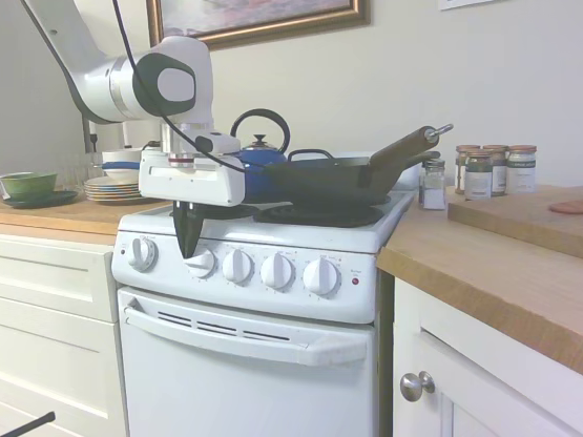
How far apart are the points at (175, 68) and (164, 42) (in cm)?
7.5
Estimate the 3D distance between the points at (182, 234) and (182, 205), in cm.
4.9
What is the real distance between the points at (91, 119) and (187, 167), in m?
0.160
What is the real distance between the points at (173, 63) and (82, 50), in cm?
13.9
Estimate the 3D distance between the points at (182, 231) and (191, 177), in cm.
9.6
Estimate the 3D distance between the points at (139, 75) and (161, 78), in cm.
2.9
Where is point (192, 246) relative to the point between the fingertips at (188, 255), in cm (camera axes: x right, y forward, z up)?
0.9, -1.1, 1.7
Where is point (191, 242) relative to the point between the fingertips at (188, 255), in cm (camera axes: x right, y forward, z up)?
0.8, -1.6, 2.5
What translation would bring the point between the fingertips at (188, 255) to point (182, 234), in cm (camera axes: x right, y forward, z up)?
-0.9, -1.1, 3.7
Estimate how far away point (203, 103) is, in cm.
64.1
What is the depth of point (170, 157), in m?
0.660
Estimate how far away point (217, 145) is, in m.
0.608
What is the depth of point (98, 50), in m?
0.618
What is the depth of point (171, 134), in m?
0.635
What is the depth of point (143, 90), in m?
0.542
